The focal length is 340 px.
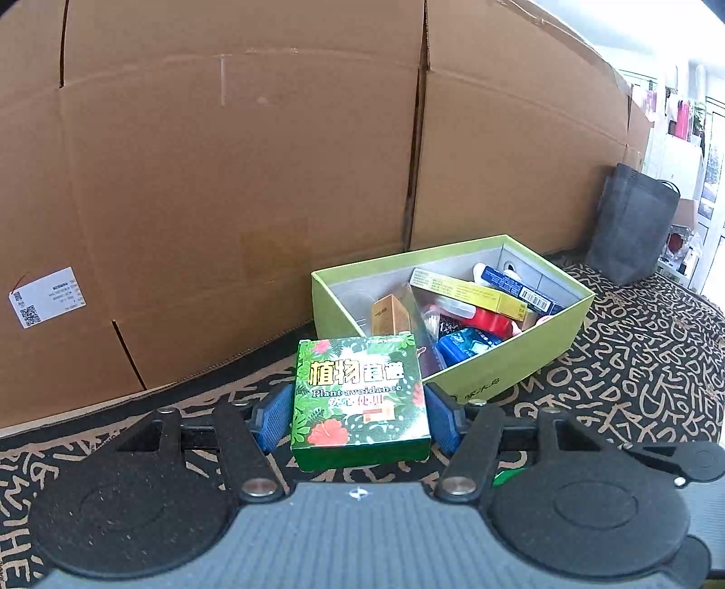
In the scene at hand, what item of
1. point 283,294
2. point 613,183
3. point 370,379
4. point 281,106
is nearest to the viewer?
point 370,379

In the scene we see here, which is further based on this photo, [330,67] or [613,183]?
[613,183]

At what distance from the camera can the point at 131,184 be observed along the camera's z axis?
0.219m

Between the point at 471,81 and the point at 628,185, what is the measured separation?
443 mm

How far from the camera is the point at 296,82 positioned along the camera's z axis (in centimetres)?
25.1

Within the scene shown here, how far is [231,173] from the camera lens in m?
0.266

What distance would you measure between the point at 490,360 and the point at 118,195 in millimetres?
339

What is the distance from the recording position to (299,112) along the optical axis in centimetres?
26.9

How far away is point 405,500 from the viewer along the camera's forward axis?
0.057 m

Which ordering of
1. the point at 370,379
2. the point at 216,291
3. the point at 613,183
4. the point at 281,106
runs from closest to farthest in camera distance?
the point at 370,379, the point at 281,106, the point at 216,291, the point at 613,183

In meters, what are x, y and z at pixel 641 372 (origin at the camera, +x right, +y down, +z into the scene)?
(0.379, 0.089, 0.321)

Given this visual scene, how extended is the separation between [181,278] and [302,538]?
0.292 m

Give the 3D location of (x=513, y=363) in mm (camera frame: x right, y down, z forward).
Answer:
(145, 53, 286)

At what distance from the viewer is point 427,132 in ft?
1.133

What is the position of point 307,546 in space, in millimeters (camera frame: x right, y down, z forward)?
(-8, 40, 45)

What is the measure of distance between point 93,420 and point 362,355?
31.1 cm

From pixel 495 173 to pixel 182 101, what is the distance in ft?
1.335

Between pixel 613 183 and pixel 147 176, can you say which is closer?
pixel 147 176

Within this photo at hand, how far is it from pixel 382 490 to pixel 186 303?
29.8 cm

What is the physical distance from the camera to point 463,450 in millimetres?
72

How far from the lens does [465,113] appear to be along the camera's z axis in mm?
351

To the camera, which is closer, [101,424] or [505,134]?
[101,424]

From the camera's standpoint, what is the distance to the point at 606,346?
371 mm
